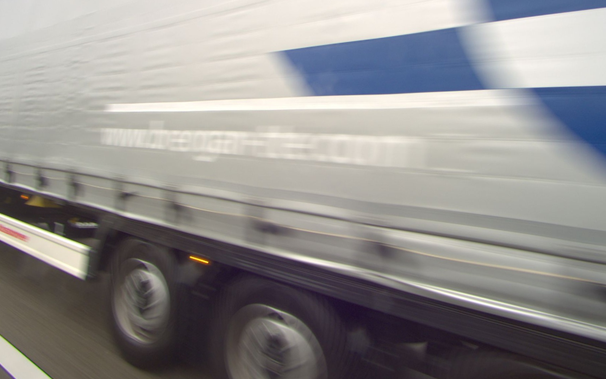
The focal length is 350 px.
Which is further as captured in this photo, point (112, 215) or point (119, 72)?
point (119, 72)

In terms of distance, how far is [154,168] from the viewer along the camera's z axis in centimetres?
249

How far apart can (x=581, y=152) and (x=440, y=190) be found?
0.49m

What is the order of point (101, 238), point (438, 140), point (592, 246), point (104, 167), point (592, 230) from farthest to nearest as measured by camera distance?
point (101, 238)
point (104, 167)
point (438, 140)
point (592, 230)
point (592, 246)

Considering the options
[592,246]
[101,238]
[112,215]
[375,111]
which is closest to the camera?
[592,246]

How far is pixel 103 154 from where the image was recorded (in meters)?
2.81

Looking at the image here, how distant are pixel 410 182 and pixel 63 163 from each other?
10.6ft

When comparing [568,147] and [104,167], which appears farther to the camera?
[104,167]

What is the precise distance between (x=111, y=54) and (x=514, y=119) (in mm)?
2969

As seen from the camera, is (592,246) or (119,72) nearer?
(592,246)

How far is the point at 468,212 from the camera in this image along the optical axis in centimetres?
137

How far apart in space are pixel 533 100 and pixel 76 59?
3648 millimetres

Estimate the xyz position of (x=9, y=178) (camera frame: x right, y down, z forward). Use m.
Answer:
(-3.25, -0.12, 3.93)

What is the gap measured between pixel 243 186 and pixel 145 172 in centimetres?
99

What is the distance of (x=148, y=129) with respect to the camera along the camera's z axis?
8.79 feet

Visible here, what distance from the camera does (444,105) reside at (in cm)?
152

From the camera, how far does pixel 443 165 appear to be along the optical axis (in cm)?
140

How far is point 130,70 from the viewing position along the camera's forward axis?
277 cm

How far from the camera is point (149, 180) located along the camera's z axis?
2469mm

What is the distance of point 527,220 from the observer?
1.30 meters

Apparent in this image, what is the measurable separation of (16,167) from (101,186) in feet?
5.68

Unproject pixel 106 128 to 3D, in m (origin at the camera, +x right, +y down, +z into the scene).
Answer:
(-1.57, -0.47, 2.82)

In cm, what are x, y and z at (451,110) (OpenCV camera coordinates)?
(61, -31, 142)
